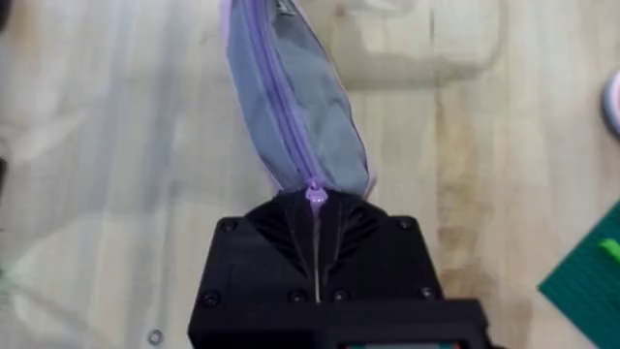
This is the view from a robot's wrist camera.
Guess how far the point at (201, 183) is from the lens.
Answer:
30.7 centimetres
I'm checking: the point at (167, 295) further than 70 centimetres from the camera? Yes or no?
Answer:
no
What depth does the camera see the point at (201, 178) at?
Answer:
30.8 centimetres
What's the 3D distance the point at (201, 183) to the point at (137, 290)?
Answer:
10.1 centimetres
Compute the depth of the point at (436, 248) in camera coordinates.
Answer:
28.6 centimetres
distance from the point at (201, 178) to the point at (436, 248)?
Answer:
20.5 centimetres
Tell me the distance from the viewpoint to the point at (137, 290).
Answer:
29.2 centimetres
